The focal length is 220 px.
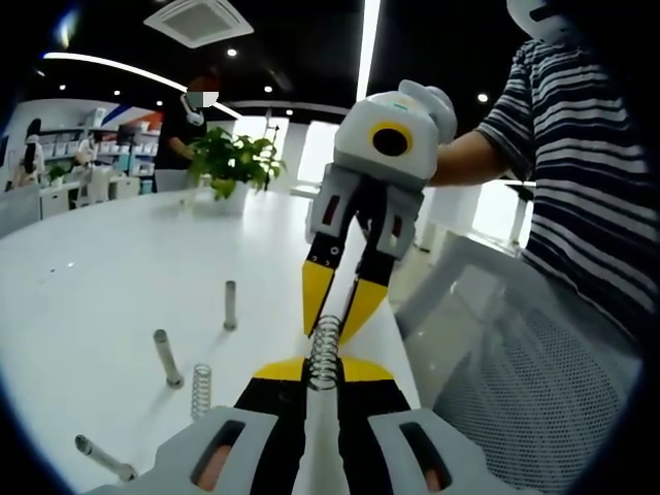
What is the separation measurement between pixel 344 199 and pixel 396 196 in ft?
0.135

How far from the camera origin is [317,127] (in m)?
4.096

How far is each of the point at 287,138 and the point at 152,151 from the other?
3053mm

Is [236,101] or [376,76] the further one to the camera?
[236,101]

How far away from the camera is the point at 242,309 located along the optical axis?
0.259 meters

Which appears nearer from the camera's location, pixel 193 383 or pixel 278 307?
pixel 193 383

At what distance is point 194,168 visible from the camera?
653mm

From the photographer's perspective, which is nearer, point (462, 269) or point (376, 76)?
point (462, 269)

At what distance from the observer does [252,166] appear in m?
0.684

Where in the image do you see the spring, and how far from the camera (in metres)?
(325,352), 0.113 metres

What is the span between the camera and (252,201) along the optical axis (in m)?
1.126

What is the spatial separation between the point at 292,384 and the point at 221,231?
0.548 m

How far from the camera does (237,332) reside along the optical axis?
0.217 metres

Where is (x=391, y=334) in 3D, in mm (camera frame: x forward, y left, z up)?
(272, -87, -106)

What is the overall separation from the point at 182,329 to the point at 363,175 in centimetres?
23.8

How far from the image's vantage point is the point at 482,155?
24.6 cm

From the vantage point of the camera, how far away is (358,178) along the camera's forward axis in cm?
16.1

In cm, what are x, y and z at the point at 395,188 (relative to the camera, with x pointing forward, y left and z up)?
(16.1, -5.5, 5.4)
